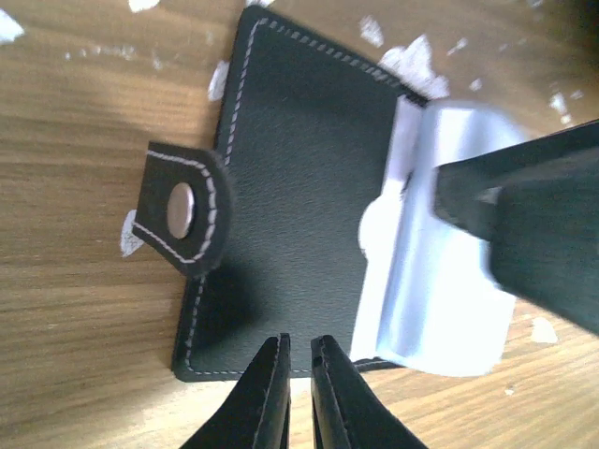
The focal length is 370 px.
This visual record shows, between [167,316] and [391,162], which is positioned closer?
[167,316]

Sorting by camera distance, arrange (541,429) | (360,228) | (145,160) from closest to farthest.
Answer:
1. (145,160)
2. (360,228)
3. (541,429)

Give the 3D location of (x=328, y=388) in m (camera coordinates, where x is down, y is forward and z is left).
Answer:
(0.030, 0.069, -0.006)

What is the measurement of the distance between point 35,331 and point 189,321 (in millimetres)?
36

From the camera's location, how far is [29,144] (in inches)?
3.22

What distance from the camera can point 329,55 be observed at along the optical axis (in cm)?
11.0

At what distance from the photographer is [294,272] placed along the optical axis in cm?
11.3

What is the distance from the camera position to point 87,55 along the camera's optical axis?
8.5 centimetres

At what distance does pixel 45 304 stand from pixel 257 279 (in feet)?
0.173

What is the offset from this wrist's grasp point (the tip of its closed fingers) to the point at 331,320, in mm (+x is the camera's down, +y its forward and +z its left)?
(-3, 28, -11)

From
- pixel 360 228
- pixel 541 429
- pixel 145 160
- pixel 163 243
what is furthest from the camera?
pixel 541 429

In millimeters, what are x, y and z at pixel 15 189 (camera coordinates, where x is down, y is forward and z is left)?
(-9, 81, 63)

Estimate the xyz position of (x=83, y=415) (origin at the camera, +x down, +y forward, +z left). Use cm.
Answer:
(4.8, 9.4, 5.5)

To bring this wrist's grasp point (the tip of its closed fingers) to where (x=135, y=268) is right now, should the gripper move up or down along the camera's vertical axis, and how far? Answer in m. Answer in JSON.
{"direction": "up", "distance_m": 0.024}

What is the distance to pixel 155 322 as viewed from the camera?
0.328ft

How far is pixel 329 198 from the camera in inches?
4.59

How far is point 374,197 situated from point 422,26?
0.224ft

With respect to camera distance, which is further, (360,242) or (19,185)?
(360,242)

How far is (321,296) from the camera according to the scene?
0.393ft

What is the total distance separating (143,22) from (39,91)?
3.0 centimetres

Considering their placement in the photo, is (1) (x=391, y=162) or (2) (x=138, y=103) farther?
(1) (x=391, y=162)

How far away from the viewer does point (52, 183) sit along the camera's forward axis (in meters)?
0.085

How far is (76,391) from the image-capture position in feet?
0.303

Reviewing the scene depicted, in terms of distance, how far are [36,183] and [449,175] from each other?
10.9cm

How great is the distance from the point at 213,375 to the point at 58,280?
0.158ft

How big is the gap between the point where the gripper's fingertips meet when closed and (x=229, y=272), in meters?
0.030

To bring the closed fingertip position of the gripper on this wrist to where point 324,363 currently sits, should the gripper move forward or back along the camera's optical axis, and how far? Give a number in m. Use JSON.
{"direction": "back", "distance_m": 0.019}
